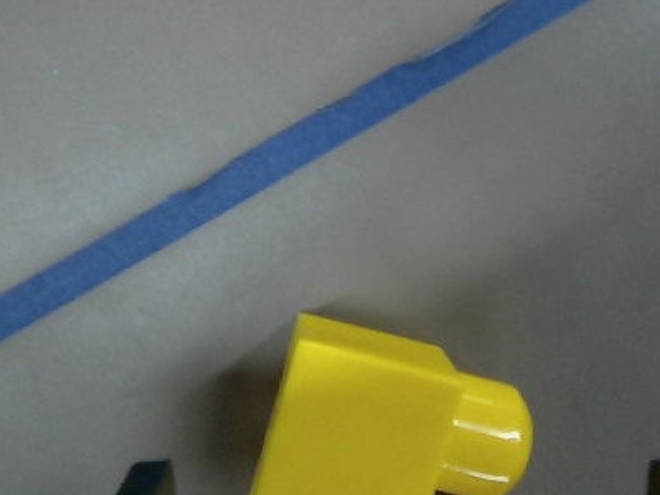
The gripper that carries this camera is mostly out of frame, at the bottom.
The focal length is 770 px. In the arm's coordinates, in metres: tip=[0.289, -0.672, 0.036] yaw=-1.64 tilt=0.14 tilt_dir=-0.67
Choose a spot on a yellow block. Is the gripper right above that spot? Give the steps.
Yellow block: pixel (378, 475)
Where the gripper would land: (413, 463)
Gap right in the picture ≈ -0.007 m
Gap up in the picture ≈ -0.002 m
Picture right, in the arm's axes = (cos(yaw), sin(yaw)) = (cos(-1.64), sin(-1.64)) = (-0.069, -0.998)
Picture up, in the arm's axes = (-sin(yaw), cos(yaw)) = (0.998, -0.069)
Move = gap right × picture right + gap up × picture up = -0.007 × (-0.069, -0.998) + (-0.002) × (0.998, -0.069) = (-0.002, 0.007) m
New position = tip + move = (0.289, -0.672) + (-0.002, 0.007) = (0.287, -0.665) m
Length of the move = √((-0.002)² + 0.007²) = 0.007 m
Lined up (within 0.02 m)? 0.007 < 0.02, so yes
